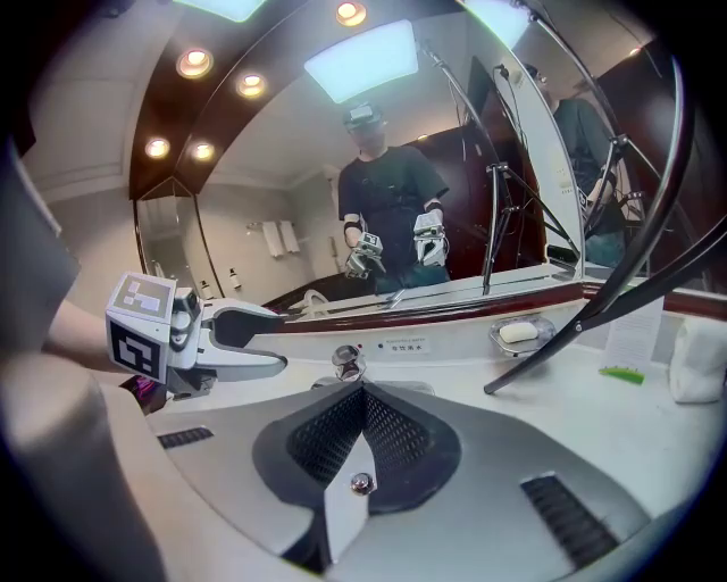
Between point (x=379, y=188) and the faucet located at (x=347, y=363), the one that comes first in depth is the faucet located at (x=347, y=363).
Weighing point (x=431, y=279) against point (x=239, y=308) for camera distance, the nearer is point (x=239, y=308).
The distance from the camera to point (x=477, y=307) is 27.0 cm.
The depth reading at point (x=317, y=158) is 159.0 cm.
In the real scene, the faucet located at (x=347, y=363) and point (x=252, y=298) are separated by 149.3 cm, point to point.
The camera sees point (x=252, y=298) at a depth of 139.6 cm.
